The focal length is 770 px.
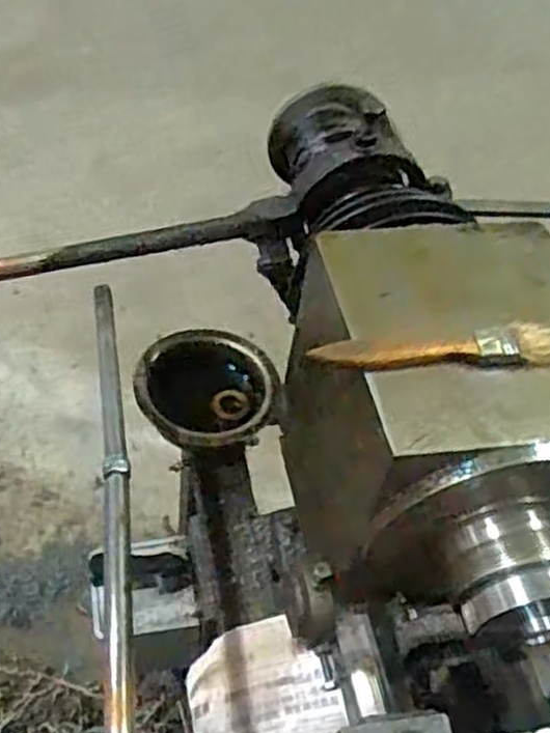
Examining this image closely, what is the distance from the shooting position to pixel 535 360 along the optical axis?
16.87 inches

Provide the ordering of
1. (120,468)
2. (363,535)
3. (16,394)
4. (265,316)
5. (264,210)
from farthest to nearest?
(265,316), (16,394), (264,210), (120,468), (363,535)

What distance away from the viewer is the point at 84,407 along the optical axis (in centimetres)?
167.5

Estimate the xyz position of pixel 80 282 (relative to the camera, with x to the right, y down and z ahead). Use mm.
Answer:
(-446, -192, 1728)

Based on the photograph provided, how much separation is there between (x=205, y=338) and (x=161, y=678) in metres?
0.340

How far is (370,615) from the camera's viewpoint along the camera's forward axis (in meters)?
0.519

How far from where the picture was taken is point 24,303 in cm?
176.9

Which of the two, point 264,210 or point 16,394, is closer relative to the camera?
point 264,210

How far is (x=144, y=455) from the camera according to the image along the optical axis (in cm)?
156.0

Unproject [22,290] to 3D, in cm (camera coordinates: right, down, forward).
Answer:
(-59.9, -18.0, 177.8)

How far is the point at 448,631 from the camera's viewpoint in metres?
0.524

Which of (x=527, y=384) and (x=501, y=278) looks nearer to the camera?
(x=527, y=384)

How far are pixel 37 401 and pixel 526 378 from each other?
1426 millimetres

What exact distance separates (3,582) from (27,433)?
32.8 centimetres

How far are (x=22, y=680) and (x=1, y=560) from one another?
0.228 meters

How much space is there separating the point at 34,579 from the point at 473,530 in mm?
1124

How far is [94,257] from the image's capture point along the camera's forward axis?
597 millimetres

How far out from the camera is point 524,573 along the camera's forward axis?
40.1 cm

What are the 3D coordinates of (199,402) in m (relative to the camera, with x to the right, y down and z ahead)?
(-0.078, 0.037, 0.783)

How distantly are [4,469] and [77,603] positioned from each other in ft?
1.104

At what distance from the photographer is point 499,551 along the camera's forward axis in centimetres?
40.3

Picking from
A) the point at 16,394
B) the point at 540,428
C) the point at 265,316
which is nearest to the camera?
the point at 540,428

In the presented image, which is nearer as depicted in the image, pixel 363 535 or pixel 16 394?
pixel 363 535
